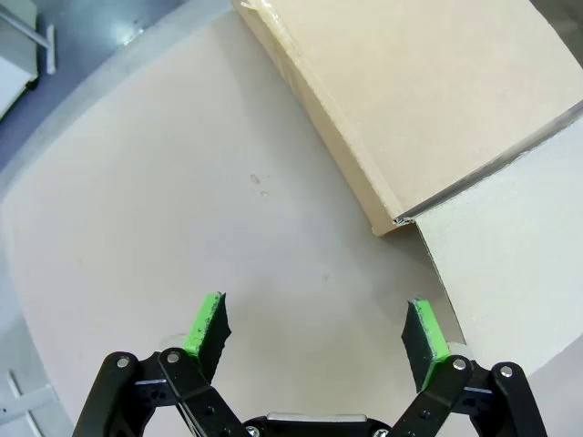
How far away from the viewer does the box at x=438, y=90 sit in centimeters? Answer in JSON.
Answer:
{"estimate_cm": 13.0}
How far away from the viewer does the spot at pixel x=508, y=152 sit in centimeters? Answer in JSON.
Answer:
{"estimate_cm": 12.3}
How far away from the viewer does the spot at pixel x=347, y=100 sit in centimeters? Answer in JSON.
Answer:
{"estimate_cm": 13.8}
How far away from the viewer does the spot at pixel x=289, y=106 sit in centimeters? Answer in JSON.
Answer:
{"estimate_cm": 25.3}
